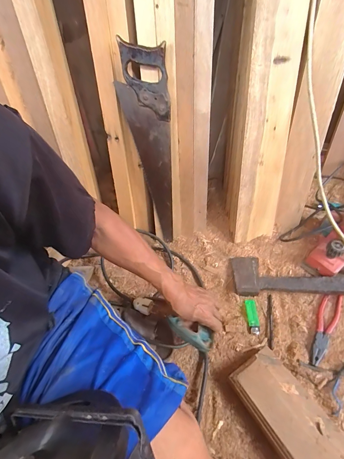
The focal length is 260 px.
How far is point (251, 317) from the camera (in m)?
0.645
